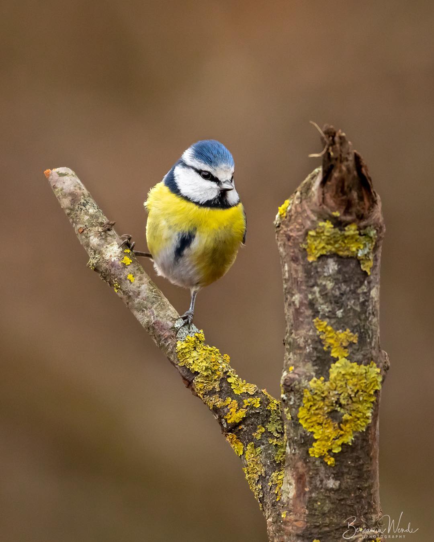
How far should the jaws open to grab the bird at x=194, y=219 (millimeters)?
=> Roughly 48 mm.
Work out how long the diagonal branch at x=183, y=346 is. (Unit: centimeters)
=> About 16.0 cm, I think.
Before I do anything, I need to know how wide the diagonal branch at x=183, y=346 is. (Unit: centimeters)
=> 1.6 cm wide.
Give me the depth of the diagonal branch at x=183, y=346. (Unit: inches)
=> It's roughly 14.3 in from the lens.
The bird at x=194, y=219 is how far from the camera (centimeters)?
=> Approximately 43.7 cm.
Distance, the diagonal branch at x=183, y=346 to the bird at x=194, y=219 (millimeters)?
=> roughly 92 mm
